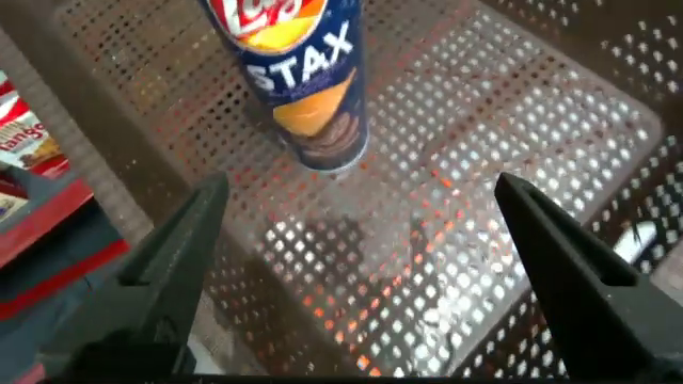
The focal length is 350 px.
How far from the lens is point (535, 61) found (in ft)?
0.945

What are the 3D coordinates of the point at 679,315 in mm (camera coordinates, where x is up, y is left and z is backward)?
(-25, -68, -69)

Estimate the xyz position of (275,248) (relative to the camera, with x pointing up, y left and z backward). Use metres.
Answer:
(-0.044, 0.049, -0.271)

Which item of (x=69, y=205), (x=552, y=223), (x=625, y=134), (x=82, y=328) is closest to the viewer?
(x=82, y=328)

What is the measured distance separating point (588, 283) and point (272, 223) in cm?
22.6

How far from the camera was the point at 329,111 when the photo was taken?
197 millimetres

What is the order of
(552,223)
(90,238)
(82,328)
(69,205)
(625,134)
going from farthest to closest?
(90,238), (69,205), (625,134), (552,223), (82,328)

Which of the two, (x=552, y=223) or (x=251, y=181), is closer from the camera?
(x=552, y=223)

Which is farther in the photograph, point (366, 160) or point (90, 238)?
point (90, 238)

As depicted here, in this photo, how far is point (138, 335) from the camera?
6.4 cm

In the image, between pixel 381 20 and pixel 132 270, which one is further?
pixel 381 20

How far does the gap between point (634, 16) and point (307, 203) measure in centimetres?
27.9

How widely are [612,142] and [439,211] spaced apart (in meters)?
0.144

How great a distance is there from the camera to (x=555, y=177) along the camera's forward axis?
0.862ft

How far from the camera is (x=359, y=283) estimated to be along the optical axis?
258 millimetres

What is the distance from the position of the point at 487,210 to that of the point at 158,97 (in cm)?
29.7

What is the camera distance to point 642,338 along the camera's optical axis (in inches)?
2.53

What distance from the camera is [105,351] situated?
0.061m

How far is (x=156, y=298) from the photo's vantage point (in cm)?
7.2

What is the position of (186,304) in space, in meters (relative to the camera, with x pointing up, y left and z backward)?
(-0.028, 0.038, -0.086)

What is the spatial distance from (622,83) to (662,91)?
2.5 cm

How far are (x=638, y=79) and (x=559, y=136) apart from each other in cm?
7.1

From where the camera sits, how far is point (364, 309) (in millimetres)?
253
